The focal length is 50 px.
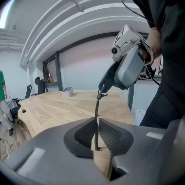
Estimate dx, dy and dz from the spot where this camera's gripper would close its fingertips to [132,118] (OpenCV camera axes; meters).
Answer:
(0.145, 0.054, 0.064)

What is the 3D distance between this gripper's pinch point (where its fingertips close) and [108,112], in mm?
151

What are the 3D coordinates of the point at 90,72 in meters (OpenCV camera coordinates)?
(-0.044, -0.418, 1.091)

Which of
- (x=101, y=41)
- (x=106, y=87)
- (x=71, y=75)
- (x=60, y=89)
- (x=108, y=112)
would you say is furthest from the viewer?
(x=60, y=89)

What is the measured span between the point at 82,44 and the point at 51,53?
1011 millimetres

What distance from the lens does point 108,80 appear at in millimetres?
124

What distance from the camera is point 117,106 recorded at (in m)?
0.28

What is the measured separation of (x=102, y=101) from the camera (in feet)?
1.24

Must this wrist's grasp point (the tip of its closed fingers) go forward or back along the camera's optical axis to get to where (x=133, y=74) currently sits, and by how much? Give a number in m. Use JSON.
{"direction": "back", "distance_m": 0.054}

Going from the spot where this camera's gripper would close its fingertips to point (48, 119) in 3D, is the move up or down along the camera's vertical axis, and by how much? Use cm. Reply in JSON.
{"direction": "down", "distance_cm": 8.0}

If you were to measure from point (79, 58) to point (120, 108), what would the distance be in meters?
1.27

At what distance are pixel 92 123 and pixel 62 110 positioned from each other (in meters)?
0.26

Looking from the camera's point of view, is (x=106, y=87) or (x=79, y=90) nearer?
(x=106, y=87)

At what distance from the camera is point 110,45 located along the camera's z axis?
0.80 metres

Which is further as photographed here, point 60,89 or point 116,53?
point 60,89

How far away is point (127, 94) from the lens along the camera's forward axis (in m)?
0.90

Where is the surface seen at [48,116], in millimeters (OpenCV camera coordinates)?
(-228, 127, 230)

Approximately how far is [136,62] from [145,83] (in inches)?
43.12

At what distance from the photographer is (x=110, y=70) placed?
13.0 centimetres

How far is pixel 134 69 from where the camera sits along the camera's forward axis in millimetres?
57

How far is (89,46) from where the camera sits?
3.090 feet

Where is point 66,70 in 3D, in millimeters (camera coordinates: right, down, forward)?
(-713, -579, 1322)

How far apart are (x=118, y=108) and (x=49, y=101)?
1.913ft

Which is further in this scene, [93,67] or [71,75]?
[71,75]

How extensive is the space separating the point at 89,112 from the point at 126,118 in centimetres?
17.3

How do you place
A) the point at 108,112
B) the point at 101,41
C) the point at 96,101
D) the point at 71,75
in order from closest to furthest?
the point at 108,112, the point at 96,101, the point at 101,41, the point at 71,75

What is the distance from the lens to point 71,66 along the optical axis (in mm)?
1228
